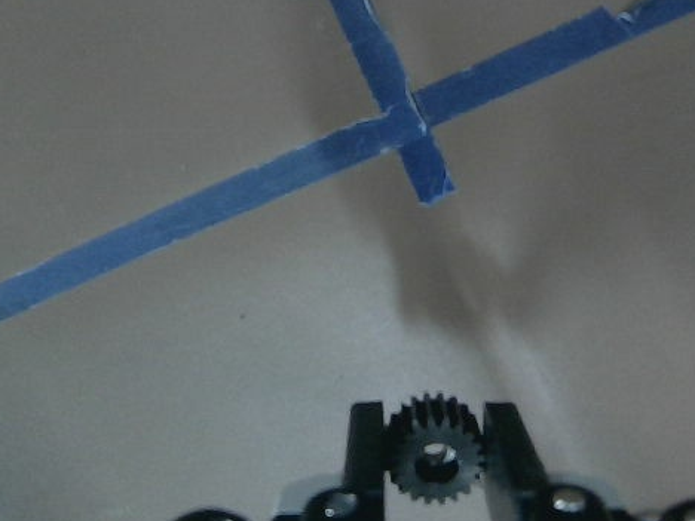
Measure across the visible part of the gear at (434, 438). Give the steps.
Real span ≈ 2.1 cm
Opposite edges: (433, 398), (437, 500)
Apparent span = sqrt((437 - 433)^2 + (500 - 398)^2) = 102 px
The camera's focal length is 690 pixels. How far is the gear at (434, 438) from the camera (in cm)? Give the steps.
Distance = focal length * real span / apparent span = 690 * 2.1 / 102 = 14.2 cm
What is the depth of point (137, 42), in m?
0.178
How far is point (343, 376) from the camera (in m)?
0.192
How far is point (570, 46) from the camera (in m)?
0.167
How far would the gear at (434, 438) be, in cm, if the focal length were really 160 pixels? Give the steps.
Distance = focal length * real span / apparent span = 160 * 2.1 / 102 = 3.3 cm
